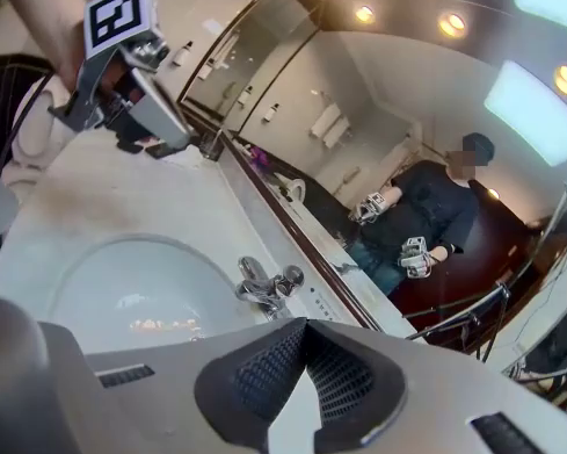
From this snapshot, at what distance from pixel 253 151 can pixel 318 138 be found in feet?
2.227

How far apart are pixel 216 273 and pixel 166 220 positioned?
0.596ft

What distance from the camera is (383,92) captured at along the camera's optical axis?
4.399 feet

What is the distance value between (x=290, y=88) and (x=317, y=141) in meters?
0.583

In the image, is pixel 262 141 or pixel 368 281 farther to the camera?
pixel 262 141

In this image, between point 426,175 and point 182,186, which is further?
point 426,175

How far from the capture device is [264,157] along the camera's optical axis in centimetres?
141.2

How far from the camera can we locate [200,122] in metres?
0.893

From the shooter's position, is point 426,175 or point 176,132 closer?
point 176,132

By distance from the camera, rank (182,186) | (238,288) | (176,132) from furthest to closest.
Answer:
(182,186), (238,288), (176,132)

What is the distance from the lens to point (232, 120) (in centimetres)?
122.3

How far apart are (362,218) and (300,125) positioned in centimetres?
114.6

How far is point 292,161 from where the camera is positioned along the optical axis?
1709mm

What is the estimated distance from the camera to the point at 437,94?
0.864 metres

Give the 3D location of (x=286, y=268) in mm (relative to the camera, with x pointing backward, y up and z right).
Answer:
(-345, -84, 6)

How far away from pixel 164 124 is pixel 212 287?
29.8 cm

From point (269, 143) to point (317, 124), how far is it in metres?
0.470

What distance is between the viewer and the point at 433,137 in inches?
50.74

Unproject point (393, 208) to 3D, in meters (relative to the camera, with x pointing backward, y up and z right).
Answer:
(-0.844, 0.107, 0.609)

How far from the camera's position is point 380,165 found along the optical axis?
5.081 ft

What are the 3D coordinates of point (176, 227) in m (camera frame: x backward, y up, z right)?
(-0.400, 0.001, -0.261)

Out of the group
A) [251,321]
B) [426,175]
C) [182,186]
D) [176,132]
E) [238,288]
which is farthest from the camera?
[426,175]

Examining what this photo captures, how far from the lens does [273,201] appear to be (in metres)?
0.536
